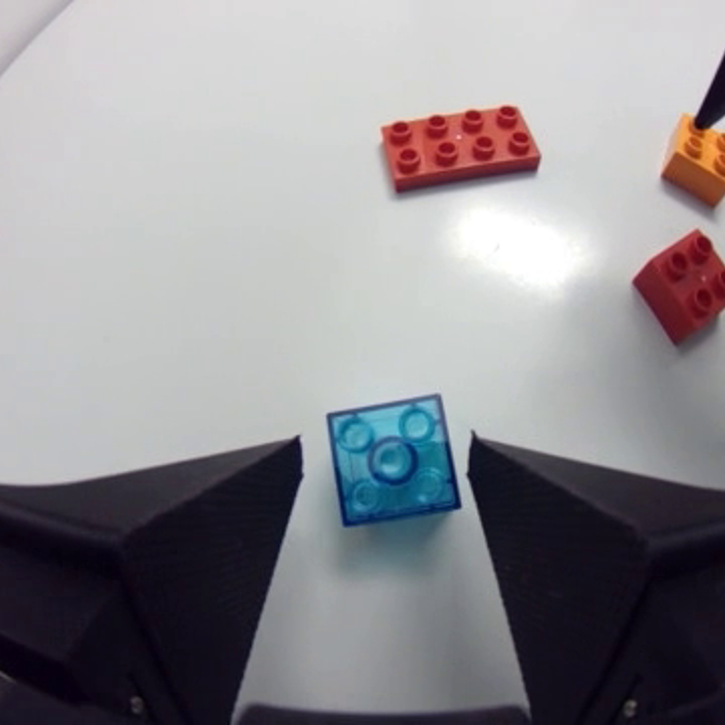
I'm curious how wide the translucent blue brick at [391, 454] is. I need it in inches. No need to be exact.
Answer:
1 in
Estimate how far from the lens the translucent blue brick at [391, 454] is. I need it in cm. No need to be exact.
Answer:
11 cm
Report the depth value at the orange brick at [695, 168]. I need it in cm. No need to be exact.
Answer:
16 cm
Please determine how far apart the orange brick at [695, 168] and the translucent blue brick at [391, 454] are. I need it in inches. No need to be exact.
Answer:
7 in
